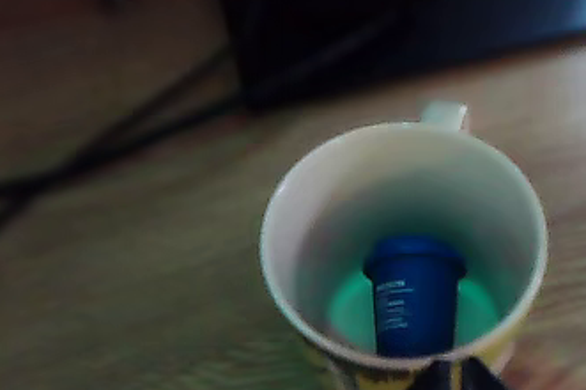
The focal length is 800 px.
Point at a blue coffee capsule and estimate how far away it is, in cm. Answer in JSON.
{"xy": [413, 272], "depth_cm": 26.6}
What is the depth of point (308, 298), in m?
0.263
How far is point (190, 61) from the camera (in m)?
0.373
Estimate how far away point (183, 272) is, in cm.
31.3
